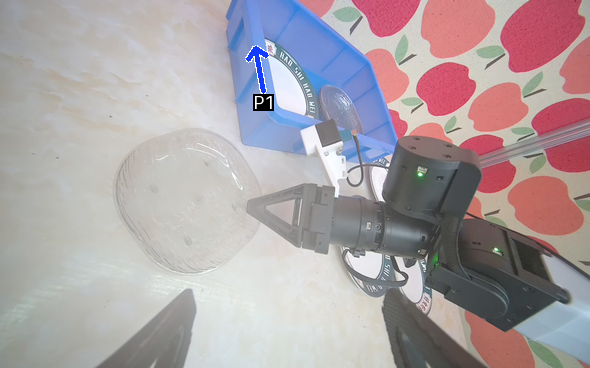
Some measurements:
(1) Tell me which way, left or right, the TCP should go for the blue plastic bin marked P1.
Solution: Going by the photo, left.
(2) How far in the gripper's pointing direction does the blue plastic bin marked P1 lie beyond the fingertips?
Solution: Estimated 225 millimetres.
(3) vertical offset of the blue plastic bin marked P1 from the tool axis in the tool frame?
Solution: That's 110 millimetres up, gripper frame.
